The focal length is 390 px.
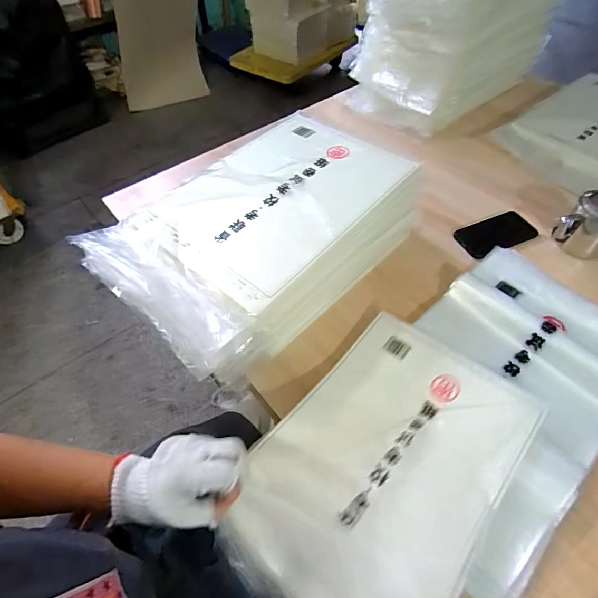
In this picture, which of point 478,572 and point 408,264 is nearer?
point 478,572

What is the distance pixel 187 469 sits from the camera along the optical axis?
0.347 m

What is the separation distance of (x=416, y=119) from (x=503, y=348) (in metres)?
0.627

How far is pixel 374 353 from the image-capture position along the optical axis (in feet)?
1.933

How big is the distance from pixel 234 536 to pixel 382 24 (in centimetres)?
102.1

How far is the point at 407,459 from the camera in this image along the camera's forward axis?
49.9 cm

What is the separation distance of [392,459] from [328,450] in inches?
3.13

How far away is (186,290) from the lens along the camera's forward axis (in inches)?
19.36

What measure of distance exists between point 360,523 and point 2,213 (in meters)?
1.995

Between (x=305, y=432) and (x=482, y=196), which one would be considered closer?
(x=305, y=432)

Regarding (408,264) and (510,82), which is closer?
(408,264)

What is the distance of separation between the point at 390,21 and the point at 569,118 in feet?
1.498

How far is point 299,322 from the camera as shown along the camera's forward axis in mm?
621

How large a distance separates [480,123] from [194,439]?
39.66 inches

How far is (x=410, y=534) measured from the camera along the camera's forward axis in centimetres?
44.0

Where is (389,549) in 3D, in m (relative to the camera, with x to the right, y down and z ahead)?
(0.100, 0.276, 0.427)

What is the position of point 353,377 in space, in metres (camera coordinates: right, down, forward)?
(0.080, 0.116, 0.569)

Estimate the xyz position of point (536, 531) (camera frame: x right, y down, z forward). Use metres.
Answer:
(0.274, 0.269, 0.447)

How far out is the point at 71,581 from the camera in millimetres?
233

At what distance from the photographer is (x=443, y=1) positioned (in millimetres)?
724

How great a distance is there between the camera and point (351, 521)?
415 millimetres

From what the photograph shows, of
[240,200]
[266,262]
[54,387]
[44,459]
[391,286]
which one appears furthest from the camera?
[54,387]

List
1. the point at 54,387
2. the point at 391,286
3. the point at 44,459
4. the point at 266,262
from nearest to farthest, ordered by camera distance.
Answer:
the point at 44,459, the point at 266,262, the point at 391,286, the point at 54,387
